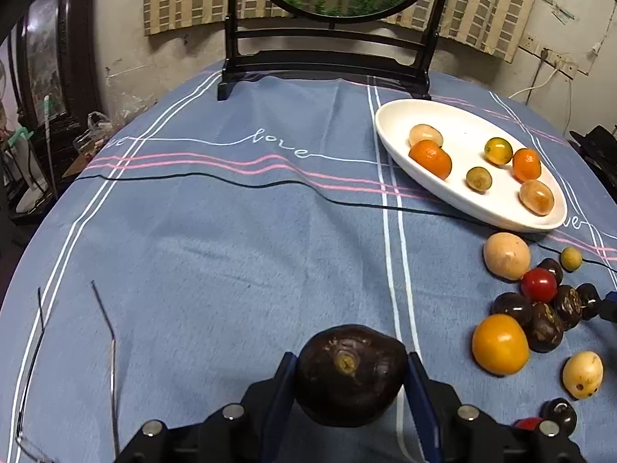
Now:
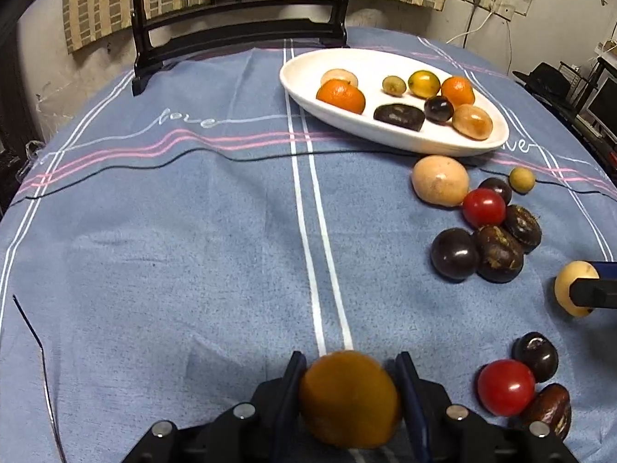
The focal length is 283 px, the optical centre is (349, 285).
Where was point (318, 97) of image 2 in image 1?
[411, 156]
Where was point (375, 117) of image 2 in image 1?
[459, 185]
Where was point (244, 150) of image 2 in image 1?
[339, 192]
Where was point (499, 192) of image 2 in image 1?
[553, 272]
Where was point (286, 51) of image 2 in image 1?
[370, 89]
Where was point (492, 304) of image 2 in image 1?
[532, 370]
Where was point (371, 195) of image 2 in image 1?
[448, 259]
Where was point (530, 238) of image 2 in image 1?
[571, 317]
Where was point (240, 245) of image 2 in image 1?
[337, 287]
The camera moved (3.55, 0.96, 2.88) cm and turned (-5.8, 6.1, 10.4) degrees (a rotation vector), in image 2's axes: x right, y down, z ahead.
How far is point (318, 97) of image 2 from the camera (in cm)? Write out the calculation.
Same point in image 1: (411, 156)
Lens distortion: too large to triangulate
Depth by eye ≈ 20.5 cm
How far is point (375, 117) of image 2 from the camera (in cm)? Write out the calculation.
Same point in image 1: (459, 185)
Lens distortion: too large to triangulate
Depth by eye ≈ 21.6 cm
